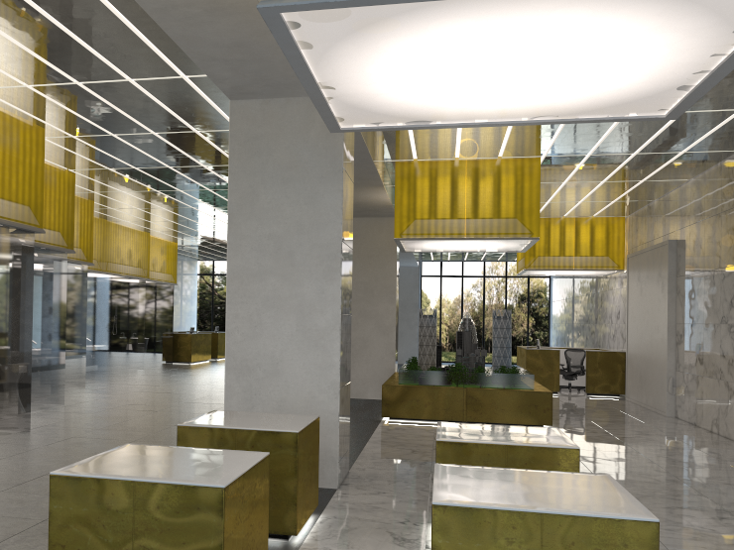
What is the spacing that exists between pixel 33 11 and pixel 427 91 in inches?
210

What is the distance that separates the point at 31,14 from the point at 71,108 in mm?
4604

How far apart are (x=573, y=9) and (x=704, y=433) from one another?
16.6 m

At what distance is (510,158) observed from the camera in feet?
63.6

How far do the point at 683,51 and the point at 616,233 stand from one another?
79.7 feet

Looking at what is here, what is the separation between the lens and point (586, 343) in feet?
123

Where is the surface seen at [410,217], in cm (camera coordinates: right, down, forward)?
(91, -128, 1953)

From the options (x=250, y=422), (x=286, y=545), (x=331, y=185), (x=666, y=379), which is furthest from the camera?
(x=666, y=379)

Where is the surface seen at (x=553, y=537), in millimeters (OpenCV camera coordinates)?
(1093, 1584, 5340)

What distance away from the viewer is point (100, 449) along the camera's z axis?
44.9 feet

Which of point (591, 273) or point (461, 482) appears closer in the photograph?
point (461, 482)

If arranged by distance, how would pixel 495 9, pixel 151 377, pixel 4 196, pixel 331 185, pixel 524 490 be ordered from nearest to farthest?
pixel 495 9 → pixel 524 490 → pixel 331 185 → pixel 4 196 → pixel 151 377

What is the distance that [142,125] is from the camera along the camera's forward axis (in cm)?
1574

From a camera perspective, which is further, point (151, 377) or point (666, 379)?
point (151, 377)

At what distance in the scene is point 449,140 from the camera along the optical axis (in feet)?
57.2

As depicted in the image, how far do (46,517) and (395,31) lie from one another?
650 centimetres

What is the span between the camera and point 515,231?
1932 centimetres

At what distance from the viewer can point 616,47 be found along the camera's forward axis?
6148mm

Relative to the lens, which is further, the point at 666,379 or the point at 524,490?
the point at 666,379

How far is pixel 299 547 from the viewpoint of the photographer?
8387 millimetres

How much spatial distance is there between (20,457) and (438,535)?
9300 millimetres

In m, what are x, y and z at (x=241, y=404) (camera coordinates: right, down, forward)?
(-1.75, 1.81, 11.66)

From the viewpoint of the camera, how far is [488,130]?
16611mm
